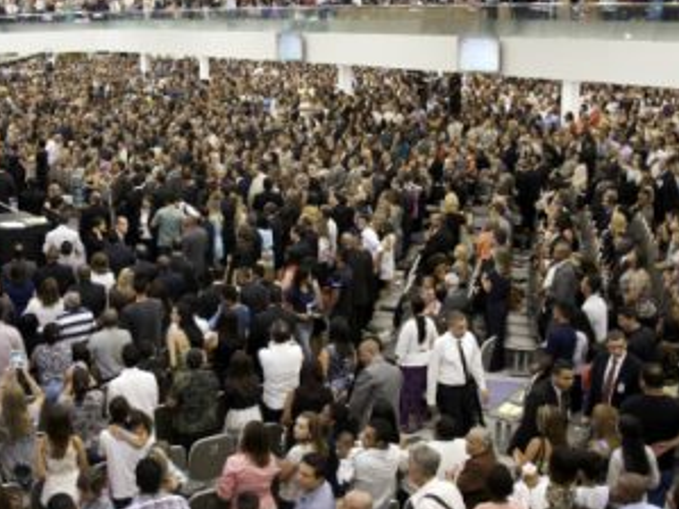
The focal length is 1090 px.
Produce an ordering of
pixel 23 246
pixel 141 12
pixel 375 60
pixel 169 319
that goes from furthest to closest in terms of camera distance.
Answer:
1. pixel 141 12
2. pixel 375 60
3. pixel 23 246
4. pixel 169 319

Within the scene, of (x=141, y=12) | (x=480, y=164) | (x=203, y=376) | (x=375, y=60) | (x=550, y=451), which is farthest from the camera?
(x=141, y=12)

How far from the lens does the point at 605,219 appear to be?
569 inches

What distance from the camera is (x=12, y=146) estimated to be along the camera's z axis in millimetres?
19830

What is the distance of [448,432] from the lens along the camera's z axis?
21.1 ft

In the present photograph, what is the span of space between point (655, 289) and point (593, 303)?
1504 millimetres

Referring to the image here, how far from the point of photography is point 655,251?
481 inches

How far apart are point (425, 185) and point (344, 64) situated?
13573 mm

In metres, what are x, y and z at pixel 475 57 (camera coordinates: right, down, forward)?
(2.84, -4.14, 23.29)

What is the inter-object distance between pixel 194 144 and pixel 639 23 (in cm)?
825

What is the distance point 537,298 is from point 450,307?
2958mm

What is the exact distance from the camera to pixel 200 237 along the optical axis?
11989 mm

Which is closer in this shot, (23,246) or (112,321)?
(112,321)

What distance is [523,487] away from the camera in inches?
234

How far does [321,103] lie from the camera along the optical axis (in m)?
27.5

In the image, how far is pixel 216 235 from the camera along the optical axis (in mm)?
13343

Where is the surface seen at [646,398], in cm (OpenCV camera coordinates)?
(197, 93, 737)

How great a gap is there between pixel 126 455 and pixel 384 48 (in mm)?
20909

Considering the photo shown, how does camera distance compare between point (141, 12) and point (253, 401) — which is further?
point (141, 12)

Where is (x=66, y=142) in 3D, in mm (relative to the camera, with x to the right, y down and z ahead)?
(-5116, -2113, 20033)

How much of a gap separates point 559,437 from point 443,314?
3.70 metres

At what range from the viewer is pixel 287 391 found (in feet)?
26.4

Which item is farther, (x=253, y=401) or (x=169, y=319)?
(x=169, y=319)
